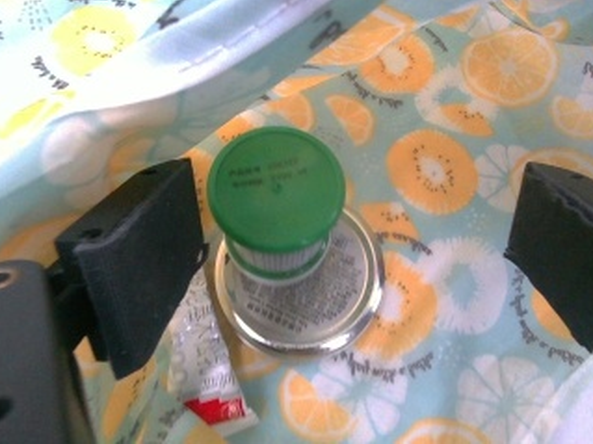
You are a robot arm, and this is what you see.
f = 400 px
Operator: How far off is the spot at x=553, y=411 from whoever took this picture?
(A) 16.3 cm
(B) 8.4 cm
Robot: A
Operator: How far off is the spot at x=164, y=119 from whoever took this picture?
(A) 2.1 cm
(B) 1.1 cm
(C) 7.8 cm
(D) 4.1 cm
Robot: C
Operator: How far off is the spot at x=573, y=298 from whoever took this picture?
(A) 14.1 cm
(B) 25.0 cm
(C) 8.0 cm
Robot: C
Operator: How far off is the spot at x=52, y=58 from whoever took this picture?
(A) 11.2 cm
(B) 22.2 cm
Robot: B
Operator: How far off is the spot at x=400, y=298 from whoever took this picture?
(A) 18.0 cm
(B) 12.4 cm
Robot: A
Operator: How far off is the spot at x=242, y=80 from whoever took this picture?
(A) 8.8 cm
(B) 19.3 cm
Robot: A
